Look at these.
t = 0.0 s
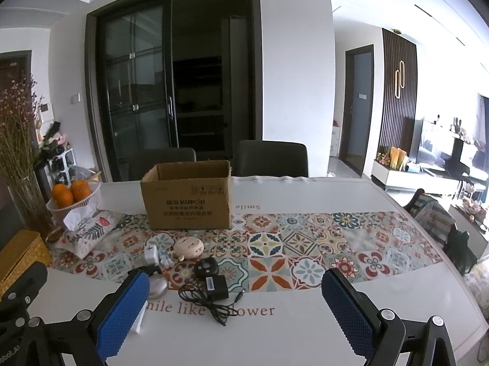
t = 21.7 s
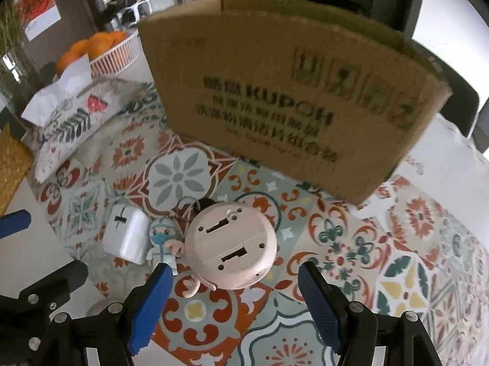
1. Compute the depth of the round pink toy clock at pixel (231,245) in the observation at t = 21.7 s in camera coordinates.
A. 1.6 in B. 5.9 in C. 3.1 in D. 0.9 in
B. 5.9 in
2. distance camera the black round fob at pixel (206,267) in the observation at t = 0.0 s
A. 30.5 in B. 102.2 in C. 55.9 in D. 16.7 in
D. 16.7 in
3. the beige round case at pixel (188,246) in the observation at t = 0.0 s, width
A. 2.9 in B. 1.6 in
A. 2.9 in
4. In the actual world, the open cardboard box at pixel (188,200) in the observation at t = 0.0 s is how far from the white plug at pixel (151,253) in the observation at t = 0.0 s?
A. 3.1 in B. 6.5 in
B. 6.5 in
